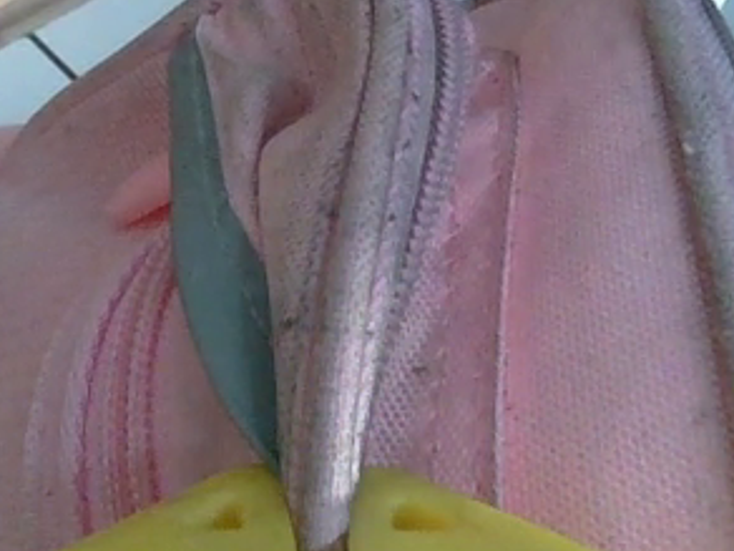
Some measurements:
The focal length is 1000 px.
Question: pixel <310, 265> further than 20 centimeters from cam
Yes or no?
Answer: No.

Question: From this vantage point, how far off is pixel <584, 79> in centimeters? Just the number.
Answer: 12.9

Question: Find the distance between pixel <732, 265> and the camera. Give it in centimeters. Just the number.
Answer: 10.8

Question: From the camera, how far is pixel <114, 11> in centimeters? Just the number.
Answer: 49.9

Question: How far into the scene is pixel <662, 358>, counting from the camera in centimeters? Just the number.
Answer: 10.6

Question: What's the z-distance of pixel <634, 378> from the camera in centimeters? Just the number.
Answer: 10.6

Question: At what distance from the camera does pixel <622, 504> appear in centimeters? Just the number.
Answer: 9.9

Question: Estimate how far pixel <584, 79> lies from pixel <662, 358> in the physical scene. Give it in centimeters. Just the number.
Answer: 4.0

